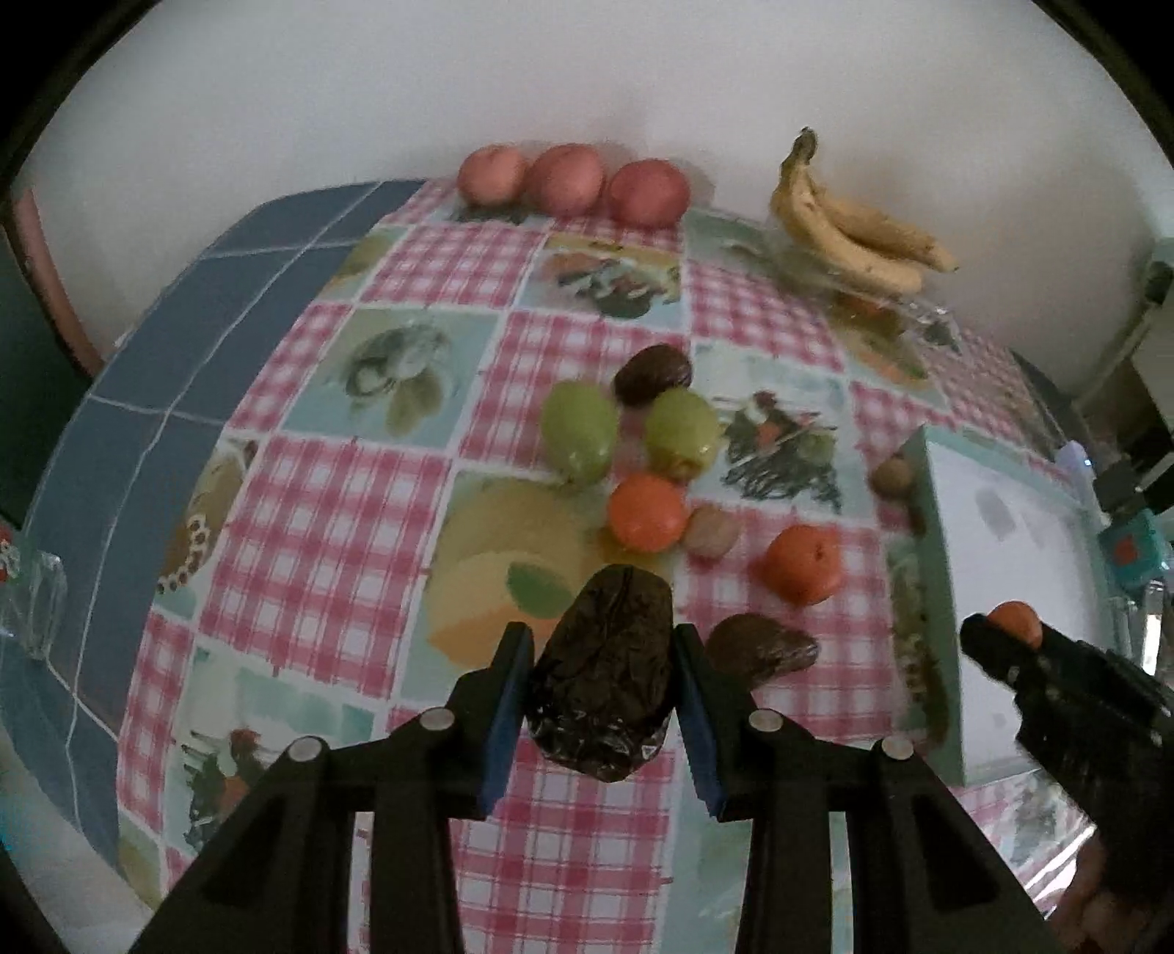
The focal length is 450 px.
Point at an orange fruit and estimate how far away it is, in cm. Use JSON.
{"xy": [646, 508], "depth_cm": 19.7}
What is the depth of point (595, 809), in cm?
15.8
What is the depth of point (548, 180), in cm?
33.0
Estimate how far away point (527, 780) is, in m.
0.161
